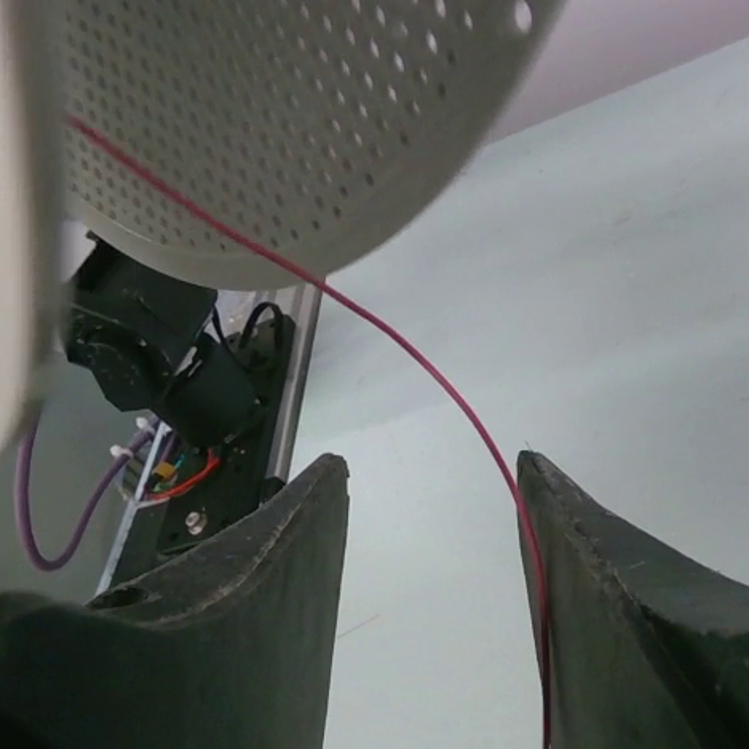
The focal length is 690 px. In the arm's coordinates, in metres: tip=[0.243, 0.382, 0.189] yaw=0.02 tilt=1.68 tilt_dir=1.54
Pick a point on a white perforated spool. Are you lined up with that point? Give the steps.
White perforated spool: pixel (302, 110)
Spot straight below the gripper: (615, 734)
Error right in the picture ≈ 0.008 m (as if seen from straight overhead; perspective puts the point's pixel left of the landing spot)
Error up in the picture ≈ 0.017 m
Picture right, in the arm's axes = (cos(yaw), sin(yaw)) = (cos(0.02), sin(0.02)) = (1.000, 0.020)
Picture up, in the arm's axes = (-sin(yaw), cos(yaw)) = (-0.020, 1.000)
Move = error right · picture right + error up · picture up = 0.008 · (1.000, 0.020) + 0.017 · (-0.020, 1.000) = (0.008, 0.017) m
Target = tip + move = (0.243, 0.382) + (0.008, 0.017) = (0.251, 0.399) m
Distance to move = √(0.008² + 0.017²) = 0.019 m
Lined up (within 0.02 m)? 0.019 < 0.02, so yes
